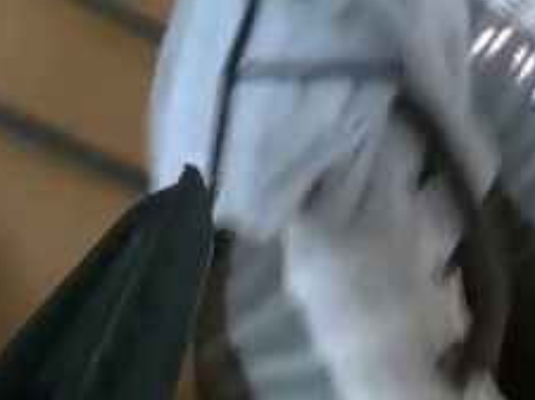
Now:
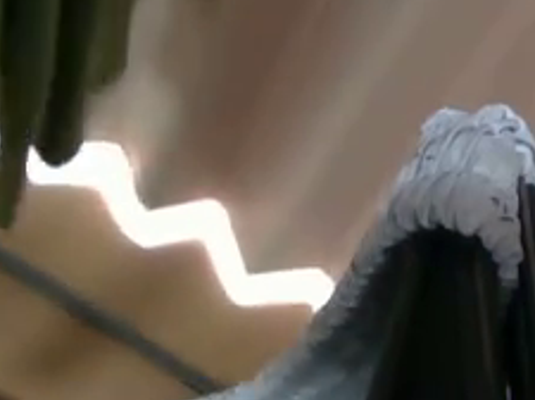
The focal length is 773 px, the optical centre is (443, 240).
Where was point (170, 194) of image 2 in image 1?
out of view
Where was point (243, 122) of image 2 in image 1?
out of view
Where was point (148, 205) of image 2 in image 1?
out of view
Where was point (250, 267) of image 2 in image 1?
out of view
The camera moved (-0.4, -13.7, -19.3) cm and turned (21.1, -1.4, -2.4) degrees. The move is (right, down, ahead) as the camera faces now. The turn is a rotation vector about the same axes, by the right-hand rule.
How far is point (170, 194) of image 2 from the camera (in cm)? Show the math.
Same point in image 1: out of view, so can't triangulate
Estimated depth ≈ 107.4 cm
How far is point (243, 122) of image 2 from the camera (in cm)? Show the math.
Same point in image 1: out of view, so can't triangulate
Estimated depth ≈ 96.7 cm
